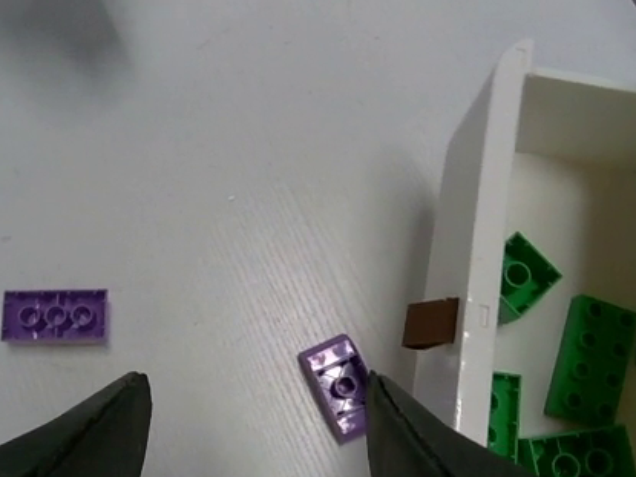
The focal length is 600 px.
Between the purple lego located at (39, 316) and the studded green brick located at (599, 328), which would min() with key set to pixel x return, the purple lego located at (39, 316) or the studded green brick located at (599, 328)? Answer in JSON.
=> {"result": "the purple lego"}
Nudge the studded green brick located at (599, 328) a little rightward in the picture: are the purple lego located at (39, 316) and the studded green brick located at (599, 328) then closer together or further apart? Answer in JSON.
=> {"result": "further apart"}
